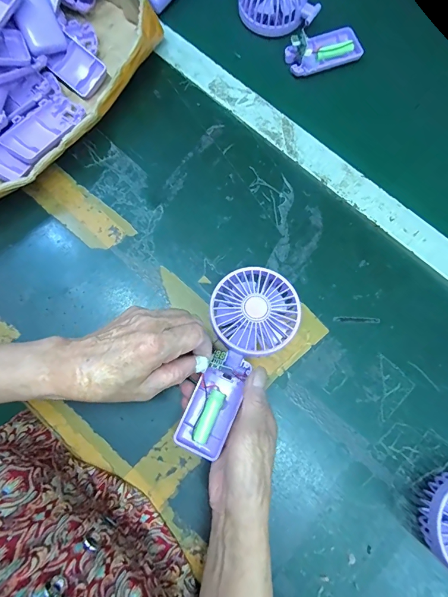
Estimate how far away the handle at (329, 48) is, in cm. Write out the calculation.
Endpoints: (284, 59), (357, 37)
Real span ≈ 9.5 cm
Span in pixels = √((357 - 284)² + (59 - 37)²) = 76 px
Focal length ≈ 340 px
Depth = focal length × real span / span in pixels = 340 × 9.5 / 76 = 42.5 cm
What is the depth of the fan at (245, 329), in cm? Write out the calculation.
Endpoints: (275, 271), (186, 450)
Real span ≈ 18.9 cm
Span in pixels = √((275 - 186)² + (450 - 271)²) = 200 px
Depth = focal length × real span / span in pixels = 340 × 18.9 / 200 = 32.1 cm
